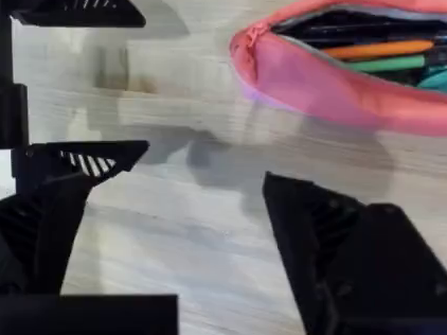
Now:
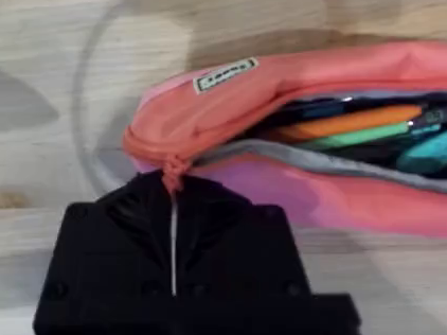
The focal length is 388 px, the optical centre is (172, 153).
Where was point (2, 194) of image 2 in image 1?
[140, 81]
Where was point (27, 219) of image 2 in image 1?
[150, 102]
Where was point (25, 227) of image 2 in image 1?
[148, 107]
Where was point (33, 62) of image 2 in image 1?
out of view
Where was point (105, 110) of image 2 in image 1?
[220, 34]
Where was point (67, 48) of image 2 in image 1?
out of view
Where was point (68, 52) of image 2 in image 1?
out of view
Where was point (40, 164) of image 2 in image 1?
[169, 65]
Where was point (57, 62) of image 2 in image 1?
out of view
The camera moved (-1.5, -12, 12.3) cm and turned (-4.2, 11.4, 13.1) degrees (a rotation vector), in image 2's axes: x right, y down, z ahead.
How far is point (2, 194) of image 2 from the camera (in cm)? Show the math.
Match in image 1: (140, 81)
Lens distortion: small
With the camera's turn undone = (140, 81) rotated by (4.2, -11.4, -13.1) degrees = (39, 66)
Parallax in y = 66 − 194 = -128 px
Pixels from centre = 66 − 153 = -87 px
Depth = (focal length × move down − pixels from centre × move ahead) ÷ parallax = (388 × (-12) − (-87) × 12.3) ÷ (-128) = (-4656 − (-1070.1)) ÷ (-128) = -3585.9 ÷ (-128) = 28.0 cm
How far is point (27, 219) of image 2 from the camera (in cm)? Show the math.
Match in image 1: (150, 102)
Lens distortion: small
With the camera's turn undone = (150, 102) rotated by (4.2, -11.4, -13.1) degrees = (55, 86)
Parallax in y = 86 − 219 = -133 px
Pixels from centre = 86 − 153 = -67 px
Depth = (focal length × move down − pixels from centre × move ahead) ÷ parallax = (388 × (-12) − (-67) × 12.3) ÷ (-133) = (-4656 − (-824.1)) ÷ (-133) = -3831.9 ÷ (-133) = 28.8 cm
